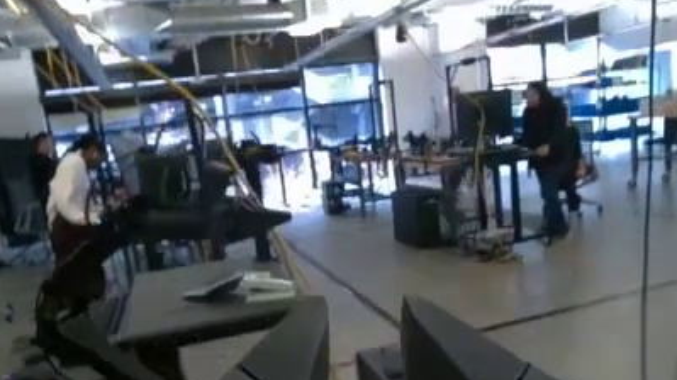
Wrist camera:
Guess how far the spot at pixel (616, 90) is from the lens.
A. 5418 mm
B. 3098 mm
A.
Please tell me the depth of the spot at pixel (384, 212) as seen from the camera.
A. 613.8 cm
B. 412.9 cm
A.
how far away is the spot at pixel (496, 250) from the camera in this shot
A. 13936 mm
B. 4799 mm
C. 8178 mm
B.
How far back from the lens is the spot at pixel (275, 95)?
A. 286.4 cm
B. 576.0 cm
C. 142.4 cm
B.
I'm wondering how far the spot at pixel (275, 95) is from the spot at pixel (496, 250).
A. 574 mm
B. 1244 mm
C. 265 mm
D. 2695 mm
D.
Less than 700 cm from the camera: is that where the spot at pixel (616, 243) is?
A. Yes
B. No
A.
